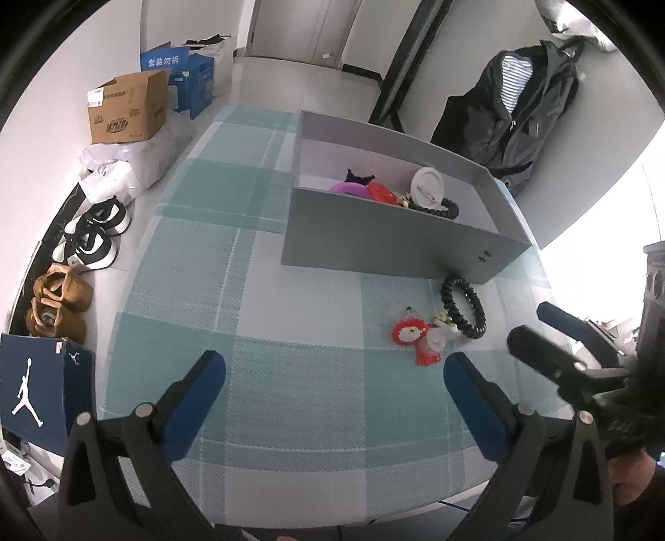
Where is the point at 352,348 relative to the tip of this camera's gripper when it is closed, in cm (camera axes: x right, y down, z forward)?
(1.1, 0.3, 1.5)

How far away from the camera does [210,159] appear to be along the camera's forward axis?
0.188m

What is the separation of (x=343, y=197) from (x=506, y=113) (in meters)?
0.432

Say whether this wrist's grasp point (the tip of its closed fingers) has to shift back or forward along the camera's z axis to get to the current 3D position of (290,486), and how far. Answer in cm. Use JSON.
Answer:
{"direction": "back", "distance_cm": 3.3}

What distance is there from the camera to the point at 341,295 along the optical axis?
161 mm

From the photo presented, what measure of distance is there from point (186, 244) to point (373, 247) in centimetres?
11.9

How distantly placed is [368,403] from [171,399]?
0.335 ft

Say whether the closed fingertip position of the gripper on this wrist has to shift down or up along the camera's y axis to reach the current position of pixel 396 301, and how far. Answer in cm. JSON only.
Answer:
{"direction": "up", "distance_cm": 2.3}

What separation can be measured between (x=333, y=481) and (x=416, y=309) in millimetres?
123

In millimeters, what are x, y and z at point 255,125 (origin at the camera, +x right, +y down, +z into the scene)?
(-85, -173, 231)

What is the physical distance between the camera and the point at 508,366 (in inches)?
6.64

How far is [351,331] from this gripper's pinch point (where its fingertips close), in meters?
0.024

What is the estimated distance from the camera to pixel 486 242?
0.486 feet

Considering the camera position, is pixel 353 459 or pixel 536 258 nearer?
pixel 353 459

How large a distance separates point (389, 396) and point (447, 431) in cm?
5.0

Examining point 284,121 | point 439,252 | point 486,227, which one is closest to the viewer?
point 439,252

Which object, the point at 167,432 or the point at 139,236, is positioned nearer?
the point at 167,432

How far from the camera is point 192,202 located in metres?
0.162

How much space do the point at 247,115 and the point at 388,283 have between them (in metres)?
0.248

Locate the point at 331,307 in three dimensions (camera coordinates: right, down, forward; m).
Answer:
(-0.001, 0.014, 0.155)

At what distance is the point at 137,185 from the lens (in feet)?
1.891

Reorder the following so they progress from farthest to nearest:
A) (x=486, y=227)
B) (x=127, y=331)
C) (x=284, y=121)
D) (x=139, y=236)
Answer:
(x=139, y=236), (x=284, y=121), (x=486, y=227), (x=127, y=331)

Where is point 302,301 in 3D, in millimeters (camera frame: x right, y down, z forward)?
(-19, 11, 151)

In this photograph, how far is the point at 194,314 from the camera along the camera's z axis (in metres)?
0.128

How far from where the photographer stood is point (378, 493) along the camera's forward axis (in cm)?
10.5

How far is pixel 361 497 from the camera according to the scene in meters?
0.102

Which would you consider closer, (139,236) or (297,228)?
(297,228)
